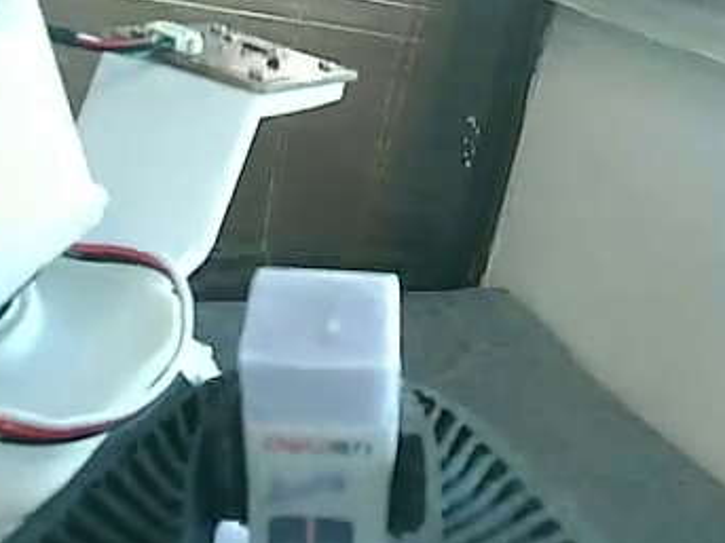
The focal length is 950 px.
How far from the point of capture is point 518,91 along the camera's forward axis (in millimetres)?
754

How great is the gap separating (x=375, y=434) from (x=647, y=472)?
1.787 ft

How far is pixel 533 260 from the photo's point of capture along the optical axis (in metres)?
0.75

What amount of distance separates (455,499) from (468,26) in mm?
649

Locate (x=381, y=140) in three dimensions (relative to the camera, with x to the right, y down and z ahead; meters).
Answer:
(0.015, -0.101, 0.728)

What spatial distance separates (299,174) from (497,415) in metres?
0.23

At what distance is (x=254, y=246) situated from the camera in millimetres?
723

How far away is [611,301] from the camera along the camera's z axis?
679 millimetres

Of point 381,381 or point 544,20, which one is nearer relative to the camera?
point 381,381

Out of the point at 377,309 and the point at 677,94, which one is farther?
the point at 677,94

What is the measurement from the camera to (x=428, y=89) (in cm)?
72.5

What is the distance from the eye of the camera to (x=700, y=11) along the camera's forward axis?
0.57 m

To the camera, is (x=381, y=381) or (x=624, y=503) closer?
(x=381, y=381)

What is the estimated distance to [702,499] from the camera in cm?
60.1

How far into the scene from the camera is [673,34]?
597 millimetres

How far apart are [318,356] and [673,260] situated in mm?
560

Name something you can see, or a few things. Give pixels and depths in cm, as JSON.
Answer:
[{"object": "small white block", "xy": [320, 345], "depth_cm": 11.1}]

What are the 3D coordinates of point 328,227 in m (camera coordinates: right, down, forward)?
(-0.026, -0.035, 0.744)
